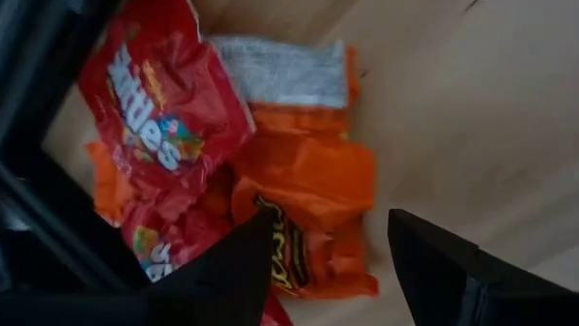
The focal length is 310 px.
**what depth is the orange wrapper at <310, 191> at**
96 mm

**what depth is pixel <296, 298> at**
143 mm

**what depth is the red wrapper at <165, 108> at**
104 mm

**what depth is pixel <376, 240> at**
124 mm

